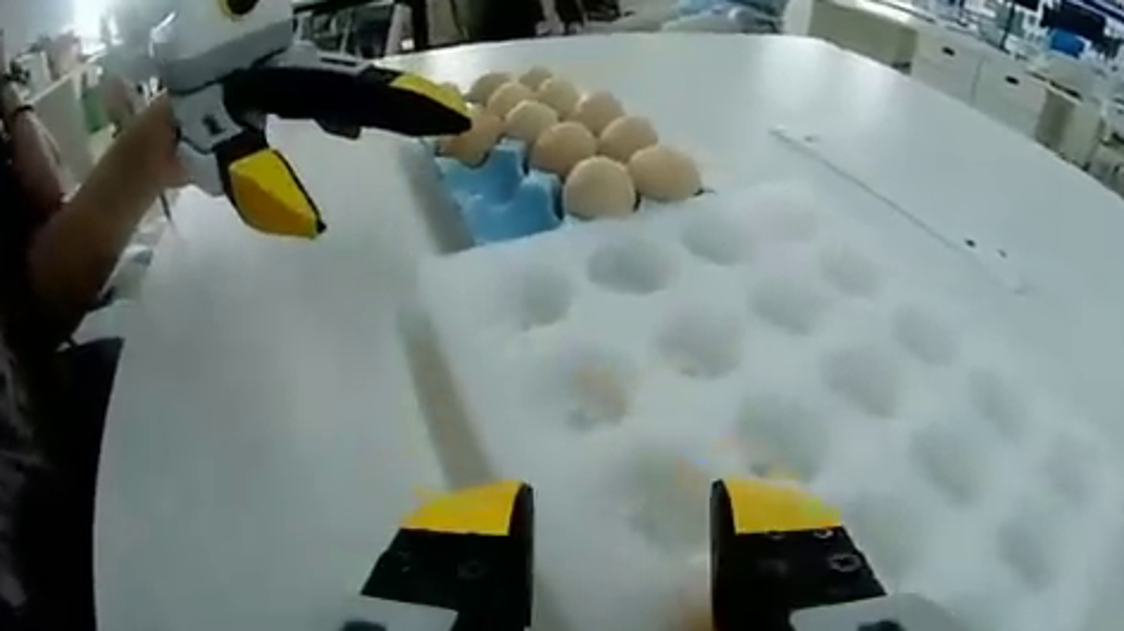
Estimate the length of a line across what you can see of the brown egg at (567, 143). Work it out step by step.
True size ≈ 3.8 cm
Endpoints: (537, 168), (585, 129)
Apparent size = √((585 − 537)² + (168 − 129)²) = 62 px
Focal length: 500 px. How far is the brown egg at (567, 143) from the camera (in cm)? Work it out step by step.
Depth = focal length × true size / apparent size = 500 × 3.8 / 62 = 30.6 cm
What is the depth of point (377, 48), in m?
2.14
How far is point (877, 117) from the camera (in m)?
0.59
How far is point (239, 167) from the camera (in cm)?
14.7
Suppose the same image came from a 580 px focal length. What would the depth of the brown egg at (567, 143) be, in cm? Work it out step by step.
Depth = focal length × true size / apparent size = 580 × 3.8 / 62 = 35.5 cm
